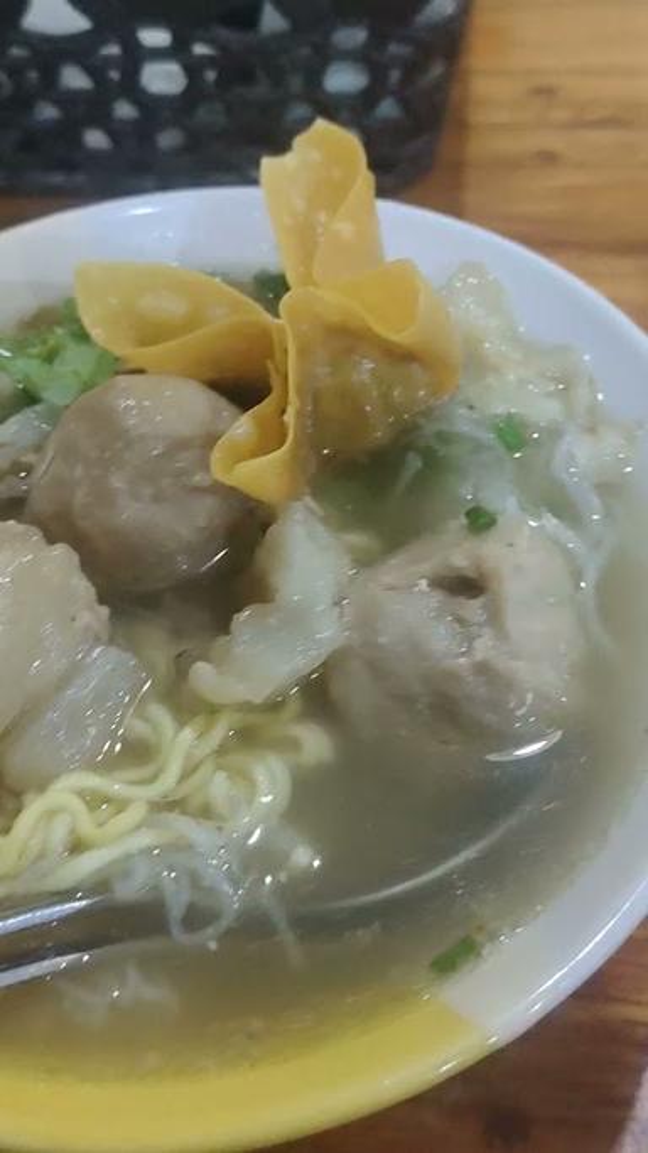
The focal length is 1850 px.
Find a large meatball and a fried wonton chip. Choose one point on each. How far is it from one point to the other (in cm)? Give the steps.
Large meatball: pixel (463, 638), depth ≈ 32.4 cm
Fried wonton chip: pixel (316, 340), depth ≈ 34.2 cm
Gap across the image ≈ 6.0 cm
Depth gap = 34.2 - 32.4 = 1.8 cm
Total distance = sqrt(gap across the image^2 + depth gap^2) = sqrt(6.0^2 + 1.8^2) = 6.3 cm
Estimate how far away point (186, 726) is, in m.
0.337
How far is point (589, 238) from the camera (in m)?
0.450
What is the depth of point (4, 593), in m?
0.313
